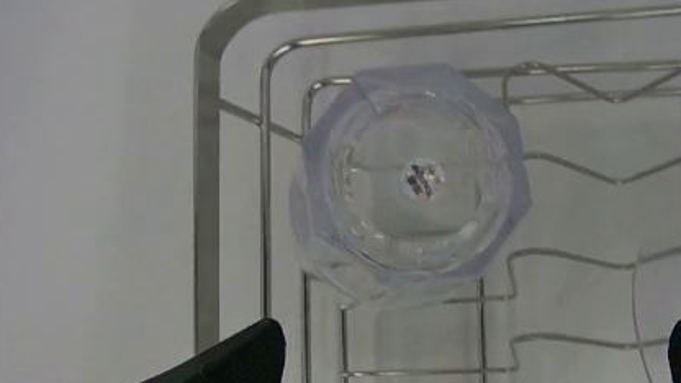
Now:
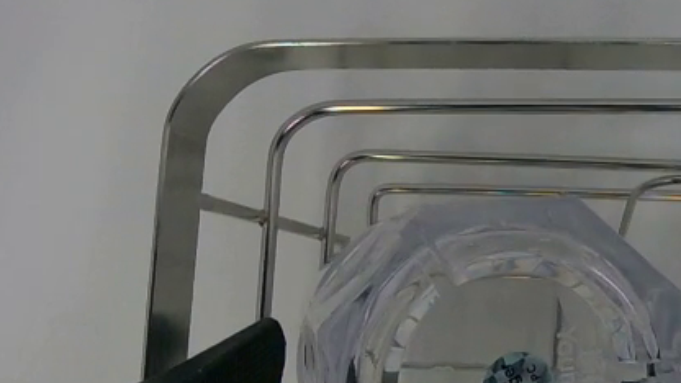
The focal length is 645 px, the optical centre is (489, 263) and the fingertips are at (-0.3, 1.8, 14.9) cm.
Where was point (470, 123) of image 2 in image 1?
[399, 48]
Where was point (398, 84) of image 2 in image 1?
[346, 19]
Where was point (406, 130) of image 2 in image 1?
[355, 58]
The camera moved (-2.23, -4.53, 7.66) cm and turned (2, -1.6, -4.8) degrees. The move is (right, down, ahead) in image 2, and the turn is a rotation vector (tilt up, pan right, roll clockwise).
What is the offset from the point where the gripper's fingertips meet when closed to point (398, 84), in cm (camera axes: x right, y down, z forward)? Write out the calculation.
In image 1: (346, 19)
Lens distortion: small
Without the rotation = (346, 19) rotated by (-2, 1.6, 4.8) degrees = (386, 35)
Shift in y = 35 − 84 = -49 px
Pixels from centre = 35 − 263 = -228 px
Depth = (focal length × move down − pixels from centre × move ahead) / shift = (645 × (-4.53) − (-228) × 7.66) / (-49) = (-2921.85 − (-1746.48)) / (-49) = -1175.37 / (-49) = 24.0 cm
Right of the camera = (x − centre x) × depth / focal length = (398 − 489) × 24.0 / 645 = -3.4 cm
Down from the camera = (y − centre y) × depth / focal length = (84 − 263) × 24.0 / 645 = -6.7 cm
From the fingertips = (right, down, depth) − fingertips = (-3.4, -6.7, 24.0) − (-0.3, 1.8, 14.9) = (-3.1, -8.5, 9.1) cm
Between the fingers? no
